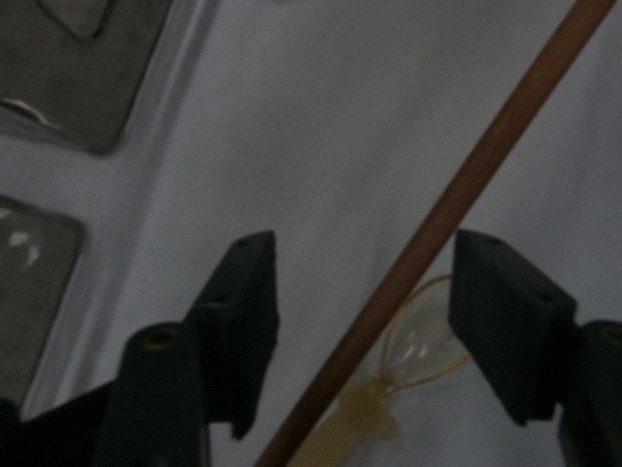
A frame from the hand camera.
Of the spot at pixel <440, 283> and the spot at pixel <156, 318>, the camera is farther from the spot at pixel <156, 318>.
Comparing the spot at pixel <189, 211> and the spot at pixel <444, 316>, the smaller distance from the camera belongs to the spot at pixel <444, 316>.
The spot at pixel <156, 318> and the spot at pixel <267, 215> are 61 mm apart.
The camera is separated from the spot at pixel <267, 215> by 171 mm.
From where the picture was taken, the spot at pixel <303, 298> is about 160 mm away.
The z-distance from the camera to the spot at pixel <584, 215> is 142 mm.
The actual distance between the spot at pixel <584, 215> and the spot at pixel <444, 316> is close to 60 mm.
